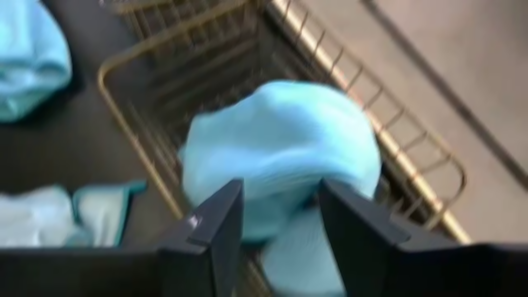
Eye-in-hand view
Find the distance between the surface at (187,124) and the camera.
0.36 metres.
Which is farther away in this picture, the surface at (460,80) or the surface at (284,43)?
The surface at (460,80).
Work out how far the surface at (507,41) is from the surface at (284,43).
1.94 metres.
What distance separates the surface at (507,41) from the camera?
1.62 metres.
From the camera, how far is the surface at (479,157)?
1.35 metres.
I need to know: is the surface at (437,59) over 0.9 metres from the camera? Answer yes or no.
Yes.
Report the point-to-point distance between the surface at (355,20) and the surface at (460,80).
0.69 metres.
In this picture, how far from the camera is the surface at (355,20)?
1.61 metres.
